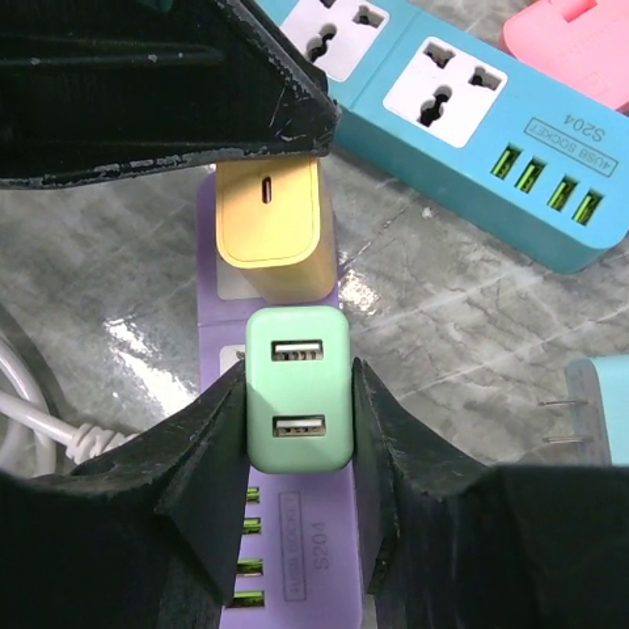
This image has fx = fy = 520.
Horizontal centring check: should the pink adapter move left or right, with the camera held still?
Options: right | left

left

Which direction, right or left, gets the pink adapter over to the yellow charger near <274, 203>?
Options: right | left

left

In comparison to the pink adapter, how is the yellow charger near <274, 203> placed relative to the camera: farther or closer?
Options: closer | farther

closer

